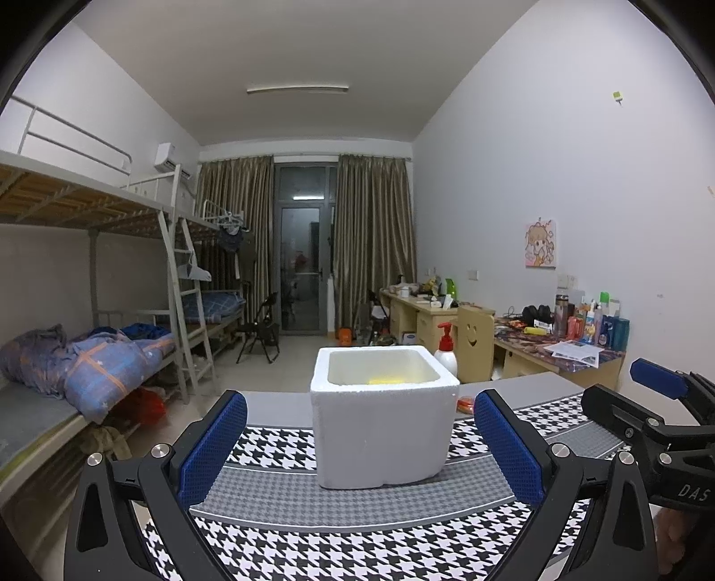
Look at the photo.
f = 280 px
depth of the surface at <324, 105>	2.8m.
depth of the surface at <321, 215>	3.9m.
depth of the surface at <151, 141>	2.1m.
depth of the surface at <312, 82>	2.2m.
